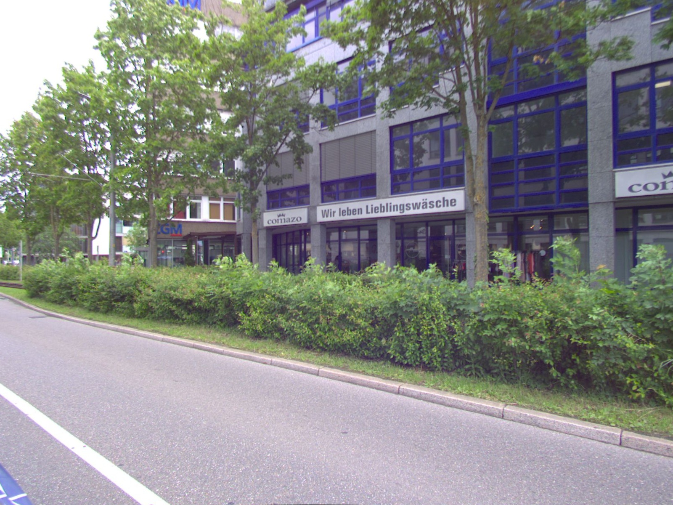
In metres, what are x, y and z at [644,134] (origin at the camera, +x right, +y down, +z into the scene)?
(8.64, -3.22, 12.23)

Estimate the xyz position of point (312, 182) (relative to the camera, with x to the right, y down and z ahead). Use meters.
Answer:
(-1.14, -3.21, 19.73)

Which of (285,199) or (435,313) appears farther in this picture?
(285,199)

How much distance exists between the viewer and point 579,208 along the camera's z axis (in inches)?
600

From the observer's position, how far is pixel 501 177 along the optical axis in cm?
1511

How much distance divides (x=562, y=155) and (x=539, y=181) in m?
1.02

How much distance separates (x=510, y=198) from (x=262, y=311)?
11040 millimetres

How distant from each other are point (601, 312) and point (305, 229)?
19.9 m

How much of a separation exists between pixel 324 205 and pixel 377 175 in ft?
9.80

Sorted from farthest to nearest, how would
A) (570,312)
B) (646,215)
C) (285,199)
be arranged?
(285,199), (646,215), (570,312)

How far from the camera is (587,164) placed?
13567 mm

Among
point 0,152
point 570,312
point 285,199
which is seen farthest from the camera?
point 0,152

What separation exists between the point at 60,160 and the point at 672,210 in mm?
29939

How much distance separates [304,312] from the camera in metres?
6.69

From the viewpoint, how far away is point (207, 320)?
872 cm

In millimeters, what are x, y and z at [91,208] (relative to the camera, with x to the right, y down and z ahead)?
(-15969, -2756, 26556)

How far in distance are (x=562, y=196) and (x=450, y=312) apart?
1069 cm

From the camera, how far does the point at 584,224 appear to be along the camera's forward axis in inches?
619

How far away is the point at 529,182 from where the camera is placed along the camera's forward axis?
14518mm

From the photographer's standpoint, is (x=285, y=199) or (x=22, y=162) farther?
(x=22, y=162)

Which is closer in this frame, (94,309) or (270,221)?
(94,309)

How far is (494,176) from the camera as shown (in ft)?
50.1

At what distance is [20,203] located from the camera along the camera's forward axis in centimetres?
3739
